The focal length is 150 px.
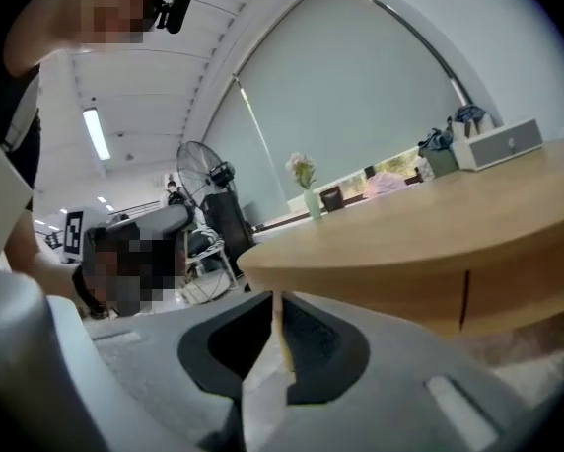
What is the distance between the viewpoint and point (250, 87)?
1.35 meters

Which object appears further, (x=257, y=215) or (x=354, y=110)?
(x=257, y=215)

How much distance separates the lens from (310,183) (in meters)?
0.60

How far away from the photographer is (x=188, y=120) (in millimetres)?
2100

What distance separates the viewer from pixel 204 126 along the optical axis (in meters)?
2.18

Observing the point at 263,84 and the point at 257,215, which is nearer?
the point at 263,84

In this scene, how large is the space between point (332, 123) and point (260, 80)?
105.6 centimetres

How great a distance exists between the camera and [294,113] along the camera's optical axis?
3.864 feet

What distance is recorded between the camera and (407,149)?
2.481ft

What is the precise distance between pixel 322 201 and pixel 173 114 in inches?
113.85

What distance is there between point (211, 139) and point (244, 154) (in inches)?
42.17

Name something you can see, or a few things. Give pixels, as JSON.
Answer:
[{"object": "table", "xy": [438, 237]}]

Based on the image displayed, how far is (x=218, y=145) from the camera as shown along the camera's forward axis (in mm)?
2167

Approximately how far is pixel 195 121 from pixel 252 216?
1.98 m

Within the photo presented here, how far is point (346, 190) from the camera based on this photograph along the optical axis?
120.0 centimetres

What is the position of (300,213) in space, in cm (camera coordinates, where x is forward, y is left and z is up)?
(161.7, -19.9, 13.4)

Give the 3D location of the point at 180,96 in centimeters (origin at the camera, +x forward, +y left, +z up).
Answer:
(156.7, 157.9, 202.2)

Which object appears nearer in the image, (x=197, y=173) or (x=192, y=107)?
(x=197, y=173)
